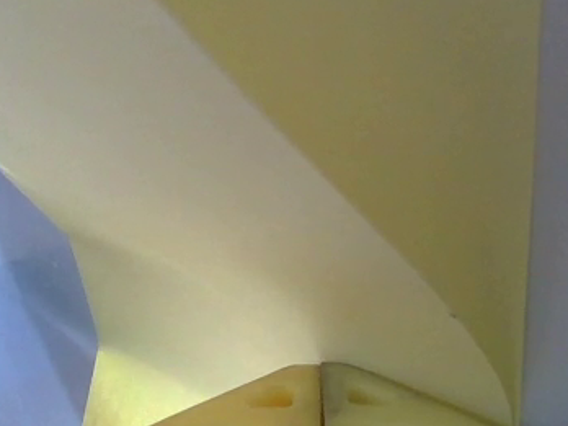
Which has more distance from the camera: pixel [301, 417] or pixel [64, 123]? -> pixel [64, 123]
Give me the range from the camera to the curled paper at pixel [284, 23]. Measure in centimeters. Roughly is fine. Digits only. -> 8
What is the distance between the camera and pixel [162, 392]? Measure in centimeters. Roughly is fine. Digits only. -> 13
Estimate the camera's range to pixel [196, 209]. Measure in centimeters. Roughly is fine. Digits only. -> 10
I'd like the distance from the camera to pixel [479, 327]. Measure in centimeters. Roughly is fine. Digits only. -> 7
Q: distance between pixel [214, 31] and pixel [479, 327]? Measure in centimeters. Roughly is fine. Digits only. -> 5
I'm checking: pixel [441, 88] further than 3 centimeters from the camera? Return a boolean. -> True
